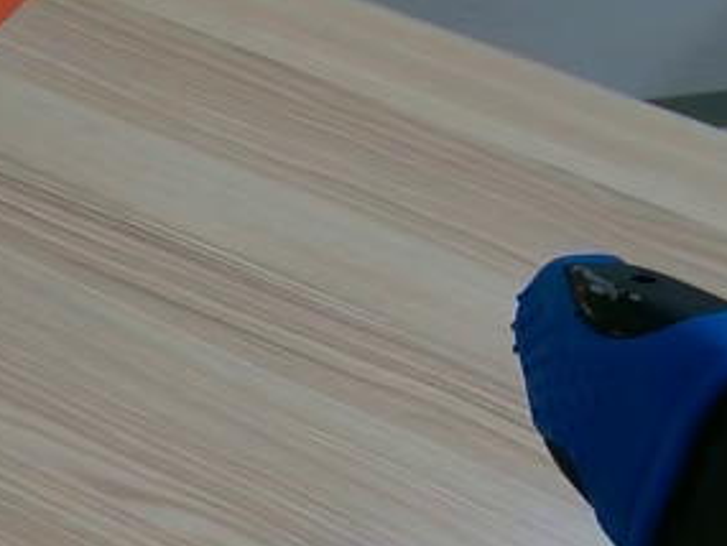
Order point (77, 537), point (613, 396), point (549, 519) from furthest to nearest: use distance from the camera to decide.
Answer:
point (549, 519), point (77, 537), point (613, 396)

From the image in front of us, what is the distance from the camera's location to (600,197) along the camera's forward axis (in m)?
0.493

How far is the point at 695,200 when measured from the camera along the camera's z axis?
0.507 metres

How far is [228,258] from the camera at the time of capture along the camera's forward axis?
0.420 metres

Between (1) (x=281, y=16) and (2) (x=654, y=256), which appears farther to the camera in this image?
(1) (x=281, y=16)

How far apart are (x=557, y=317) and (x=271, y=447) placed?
0.271 meters

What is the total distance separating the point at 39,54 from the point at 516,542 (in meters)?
0.309

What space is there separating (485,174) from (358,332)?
0.387 feet

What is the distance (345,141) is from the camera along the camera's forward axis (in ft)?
1.571

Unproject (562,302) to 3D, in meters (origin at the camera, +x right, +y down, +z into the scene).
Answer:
(0.021, 0.003, 0.112)

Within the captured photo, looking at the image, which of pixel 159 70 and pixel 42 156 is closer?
pixel 42 156

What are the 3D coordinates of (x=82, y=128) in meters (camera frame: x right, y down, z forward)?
(-0.129, -0.066, 0.446)

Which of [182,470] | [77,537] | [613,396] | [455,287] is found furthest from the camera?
[455,287]

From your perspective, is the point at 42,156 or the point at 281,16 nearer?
the point at 42,156

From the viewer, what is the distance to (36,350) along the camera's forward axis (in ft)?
1.216

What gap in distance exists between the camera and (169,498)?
1.144ft

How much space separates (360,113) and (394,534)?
0.705 feet

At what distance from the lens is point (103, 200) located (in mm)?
423

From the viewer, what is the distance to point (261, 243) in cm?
42.9

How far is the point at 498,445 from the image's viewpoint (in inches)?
15.60

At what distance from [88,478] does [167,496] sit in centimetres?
2.9

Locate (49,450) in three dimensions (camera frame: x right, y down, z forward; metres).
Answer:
(-0.113, 0.064, 0.348)

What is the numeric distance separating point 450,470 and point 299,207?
135mm
